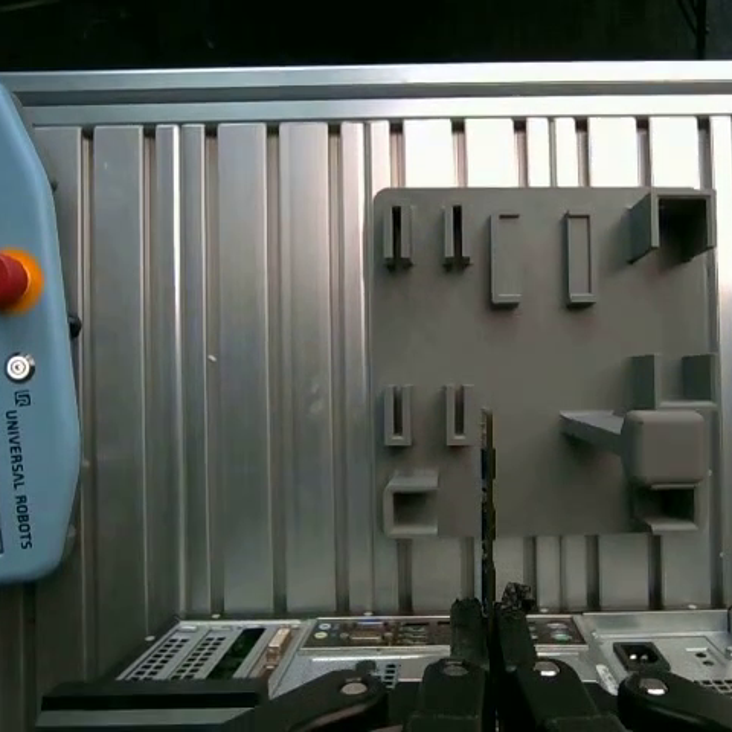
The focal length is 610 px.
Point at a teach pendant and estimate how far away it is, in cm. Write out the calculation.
Position in the image: (9, 336)
Edge pixels: (21, 116), (21, 581)
Apparent size = 581 - 116 = 465 px
True size: about 26.8 cm
Distance from the camera = focal length * true size / apparent size = 610 * 26.8 / 465 = 35.2 cm
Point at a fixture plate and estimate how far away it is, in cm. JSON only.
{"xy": [542, 368], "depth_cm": 37.7}
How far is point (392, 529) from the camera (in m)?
0.338
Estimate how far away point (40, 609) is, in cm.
37.7
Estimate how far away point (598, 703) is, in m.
0.112
